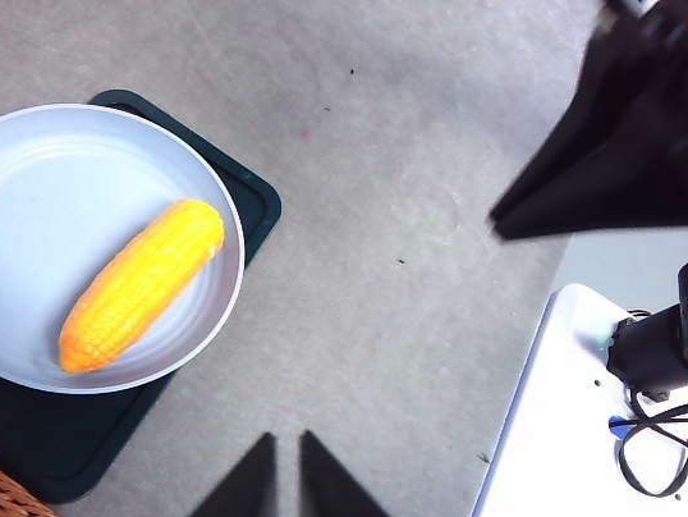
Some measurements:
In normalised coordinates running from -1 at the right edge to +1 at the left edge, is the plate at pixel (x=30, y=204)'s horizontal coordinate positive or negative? positive
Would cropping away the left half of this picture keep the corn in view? no
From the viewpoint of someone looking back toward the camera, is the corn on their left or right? right
